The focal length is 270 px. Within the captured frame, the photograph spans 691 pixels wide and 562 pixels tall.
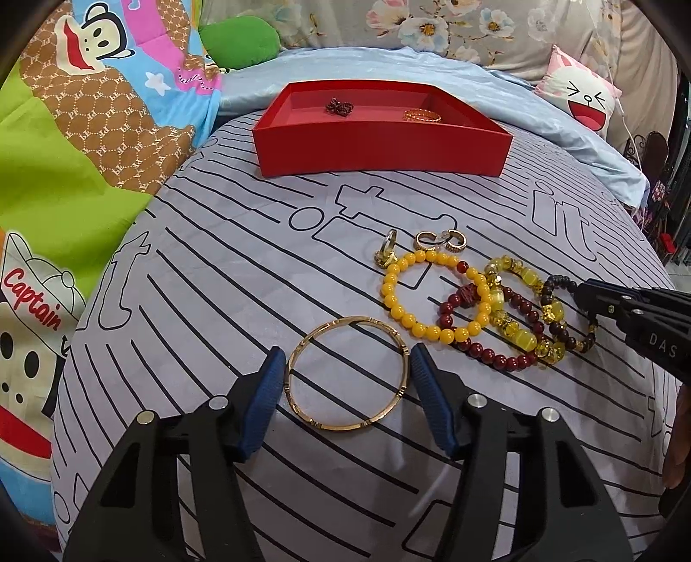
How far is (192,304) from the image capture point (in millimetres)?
142

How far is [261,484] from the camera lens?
86 millimetres

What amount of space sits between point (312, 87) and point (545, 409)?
0.461 m

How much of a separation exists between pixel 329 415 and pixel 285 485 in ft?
0.129

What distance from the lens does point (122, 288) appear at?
0.480 feet

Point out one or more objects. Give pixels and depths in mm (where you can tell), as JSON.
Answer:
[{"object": "gold bangle", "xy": [347, 375]}, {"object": "bed", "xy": [259, 268], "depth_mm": 159}, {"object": "red tray", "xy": [381, 147], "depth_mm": 207}, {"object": "cartoon quilt", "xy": [86, 130]}]

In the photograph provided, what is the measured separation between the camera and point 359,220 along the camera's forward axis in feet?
0.606

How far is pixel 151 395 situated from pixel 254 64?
1046 millimetres

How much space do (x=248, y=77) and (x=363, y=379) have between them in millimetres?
676

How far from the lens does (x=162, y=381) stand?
112 mm

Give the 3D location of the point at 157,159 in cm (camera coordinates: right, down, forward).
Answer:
(-24.4, -15.8, 25.5)

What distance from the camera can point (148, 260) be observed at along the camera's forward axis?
0.537 ft

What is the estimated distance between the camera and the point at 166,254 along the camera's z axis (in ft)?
0.547

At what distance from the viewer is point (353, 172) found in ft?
0.740

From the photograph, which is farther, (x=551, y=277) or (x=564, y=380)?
(x=551, y=277)

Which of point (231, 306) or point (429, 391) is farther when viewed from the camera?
point (231, 306)

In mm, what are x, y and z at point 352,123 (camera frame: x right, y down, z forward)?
(5, -126, 188)

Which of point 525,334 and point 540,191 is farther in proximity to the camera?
point 540,191
